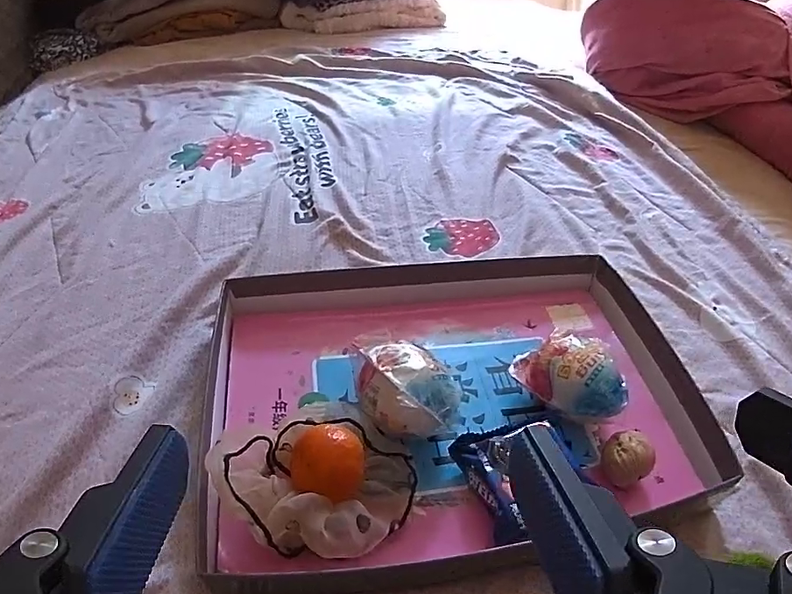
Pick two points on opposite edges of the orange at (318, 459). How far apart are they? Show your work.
Actual span ≈ 3.6 cm
Opposite edges: (292, 455), (364, 468)
Apparent span = √((364 − 292)² + (468 − 455)²) = 73 px
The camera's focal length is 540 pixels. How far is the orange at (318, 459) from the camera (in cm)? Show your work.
Depth = focal length × actual span ÷ apparent span = 540 × 3.6 ÷ 73 = 26.6 cm
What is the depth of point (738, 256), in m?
0.461
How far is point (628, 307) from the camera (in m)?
0.375
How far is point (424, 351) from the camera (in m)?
0.304
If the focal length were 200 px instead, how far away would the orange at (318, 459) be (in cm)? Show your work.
Depth = focal length × actual span ÷ apparent span = 200 × 3.6 ÷ 73 = 9.9 cm
